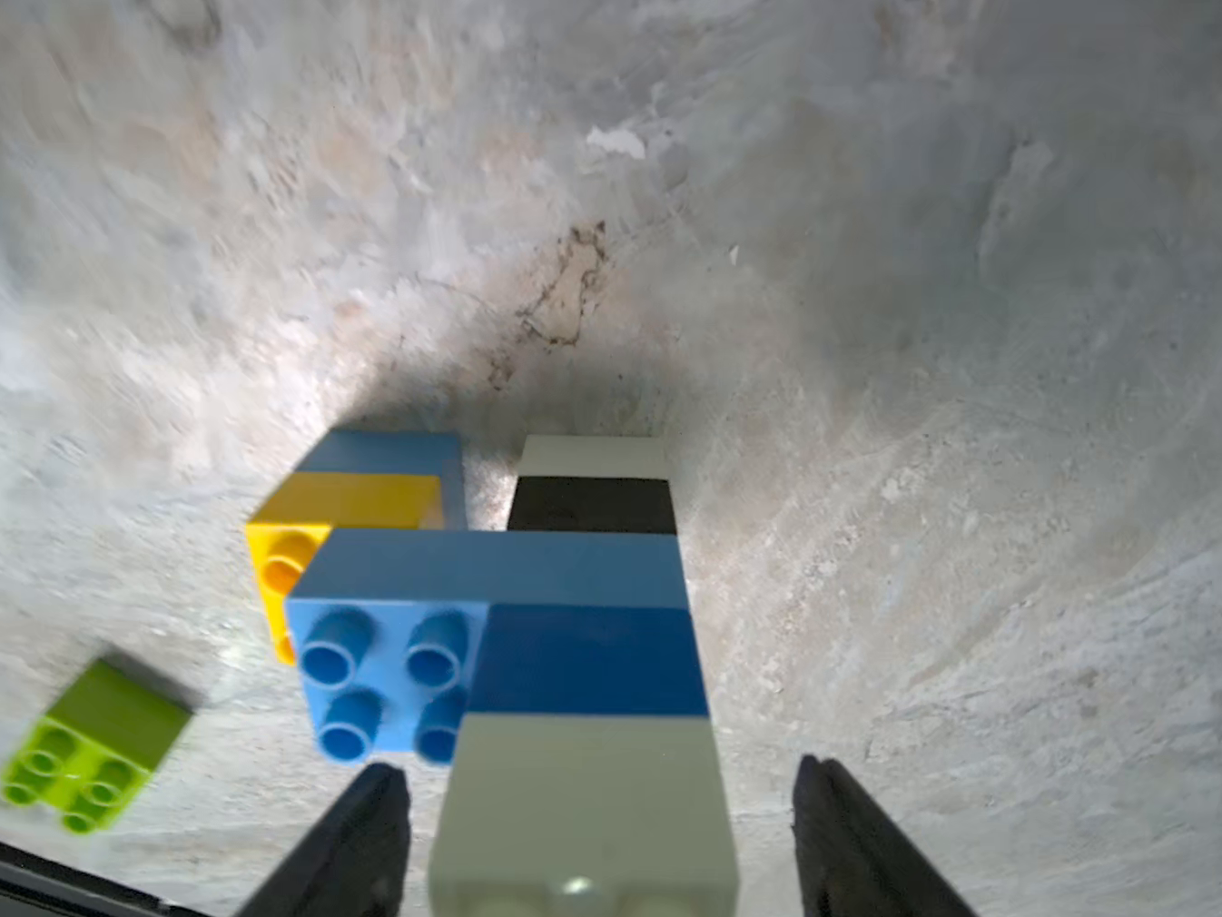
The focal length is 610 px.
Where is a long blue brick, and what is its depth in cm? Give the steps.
Position in the image: (600, 662)
Edge pixels: (479, 659), (699, 662)
Size in the image = √((699 − 479)² + (662 − 659)²) = 220 px
Physical size ≈ 3.1 cm
Distance = focal length × physical size / size in the image = 610 × 3.1 / 220 = 8.6 cm
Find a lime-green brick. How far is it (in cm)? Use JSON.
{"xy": [97, 744], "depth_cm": 16.6}
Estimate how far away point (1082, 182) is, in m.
0.129
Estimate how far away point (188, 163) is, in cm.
12.2
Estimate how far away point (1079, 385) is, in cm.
14.9
